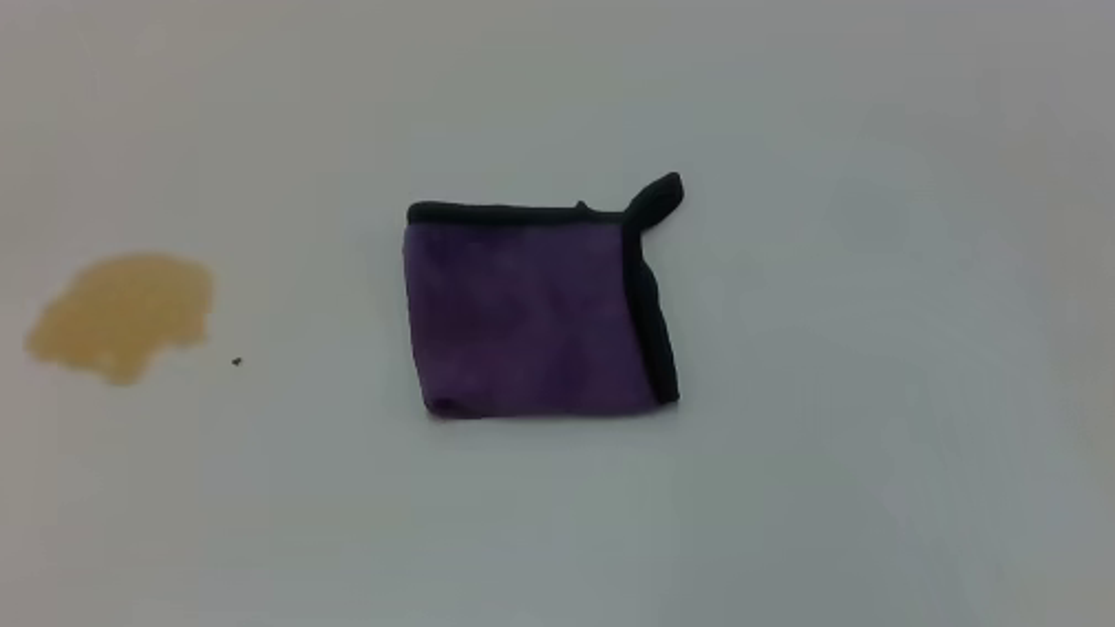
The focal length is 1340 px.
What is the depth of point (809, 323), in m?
0.610
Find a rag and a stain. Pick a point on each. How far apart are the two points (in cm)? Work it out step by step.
Rag: at (533, 312), depth ~ 59.6 cm
Stain: at (118, 316), depth ~ 60.5 cm
Offset across the image ~ 18.6 cm
Depth offset = 60.5 - 59.6 = 0.9 cm
Straight-line distance = sqrt(offset across the image**2 + depth offset**2) = sqrt(18.6**2 + 0.9**2) = 18.6 cm
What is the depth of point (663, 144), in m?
0.668
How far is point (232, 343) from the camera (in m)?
0.599
